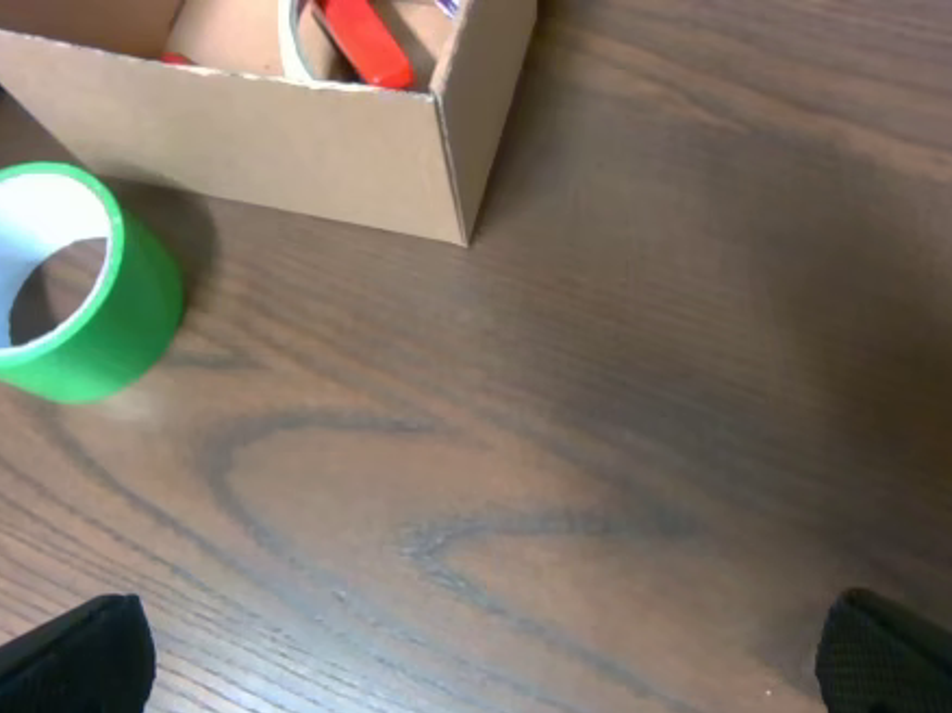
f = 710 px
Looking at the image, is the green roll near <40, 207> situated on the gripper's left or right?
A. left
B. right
A.
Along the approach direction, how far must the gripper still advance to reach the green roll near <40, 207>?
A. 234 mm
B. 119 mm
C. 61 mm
A.
